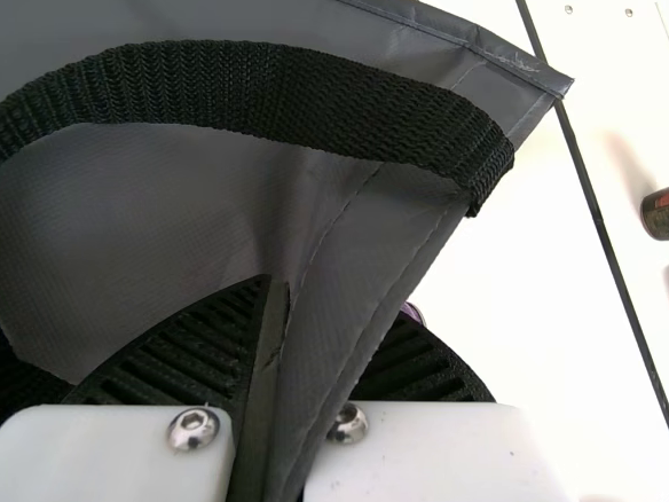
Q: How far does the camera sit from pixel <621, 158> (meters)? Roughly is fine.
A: approximately 0.56 m
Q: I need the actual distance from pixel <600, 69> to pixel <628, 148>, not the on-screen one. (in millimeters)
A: approximately 109 mm
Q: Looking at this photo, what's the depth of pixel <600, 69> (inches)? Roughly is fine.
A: approximately 23 in
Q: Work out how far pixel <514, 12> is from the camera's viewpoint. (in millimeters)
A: approximately 527 mm
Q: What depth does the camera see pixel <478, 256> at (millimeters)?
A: approximately 432 mm
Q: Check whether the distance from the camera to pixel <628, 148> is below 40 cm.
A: no
